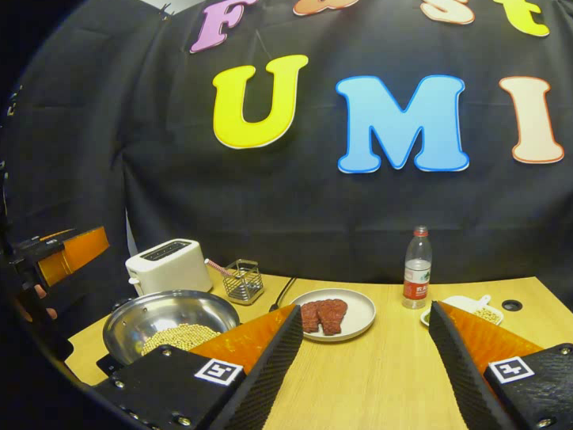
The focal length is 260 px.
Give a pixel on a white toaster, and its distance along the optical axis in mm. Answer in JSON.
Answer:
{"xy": [168, 266], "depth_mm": 537}

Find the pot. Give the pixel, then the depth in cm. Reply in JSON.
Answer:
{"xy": [171, 320], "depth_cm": 44.6}

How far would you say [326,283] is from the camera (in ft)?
2.283

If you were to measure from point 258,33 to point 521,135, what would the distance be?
35.65 inches

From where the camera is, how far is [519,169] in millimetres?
433

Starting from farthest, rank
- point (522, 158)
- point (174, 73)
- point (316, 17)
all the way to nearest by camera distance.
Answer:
point (174, 73) > point (316, 17) > point (522, 158)

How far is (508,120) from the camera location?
42.3 cm

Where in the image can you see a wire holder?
(243, 281)

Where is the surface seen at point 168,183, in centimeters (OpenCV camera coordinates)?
(-45.2, -12.2, 87.2)

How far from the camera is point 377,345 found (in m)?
0.410

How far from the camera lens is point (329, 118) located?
2.054ft

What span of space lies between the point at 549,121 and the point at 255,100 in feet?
2.871

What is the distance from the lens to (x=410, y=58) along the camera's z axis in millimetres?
504

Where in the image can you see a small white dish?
(473, 309)

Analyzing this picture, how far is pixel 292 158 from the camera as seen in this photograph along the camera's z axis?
687mm

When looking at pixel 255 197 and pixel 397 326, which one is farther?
pixel 255 197

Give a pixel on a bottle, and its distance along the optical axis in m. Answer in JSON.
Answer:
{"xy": [418, 267], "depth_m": 0.482}

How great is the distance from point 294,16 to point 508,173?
87.7 centimetres

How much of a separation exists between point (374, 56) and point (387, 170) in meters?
0.377

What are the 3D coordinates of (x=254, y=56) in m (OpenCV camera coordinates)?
(-0.150, -0.569, 0.679)

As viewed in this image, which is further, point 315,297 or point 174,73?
point 174,73

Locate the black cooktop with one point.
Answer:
[107,364]

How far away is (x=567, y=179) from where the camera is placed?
356 mm
